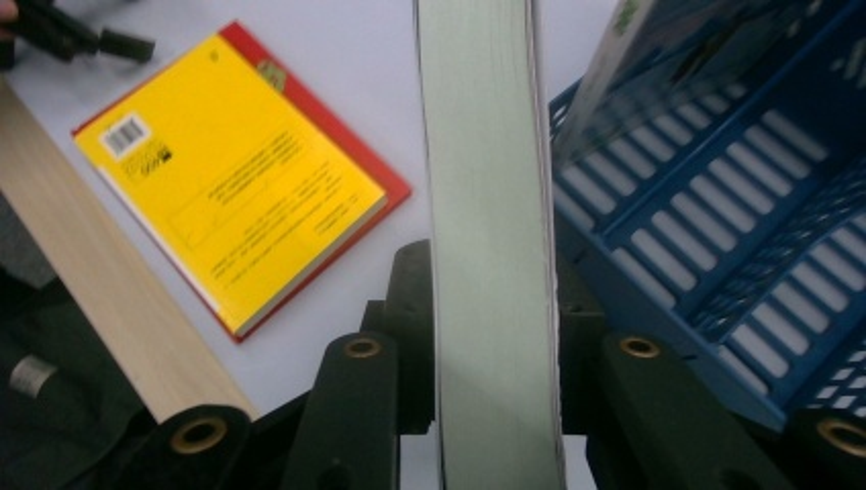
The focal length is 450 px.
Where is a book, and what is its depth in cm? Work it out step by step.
Position in the image: (250, 182)
Opposite edges: (153, 239), (318, 98)
Apparent span = sqrt((318 - 153)^2 + (239 - 98)^2) = 217 px
Real span: about 17.2 cm
Depth = focal length * real span / apparent span = 450 * 17.2 / 217 = 35.7 cm
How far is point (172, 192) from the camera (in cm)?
33.9
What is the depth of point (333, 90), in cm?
39.6
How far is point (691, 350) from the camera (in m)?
0.244
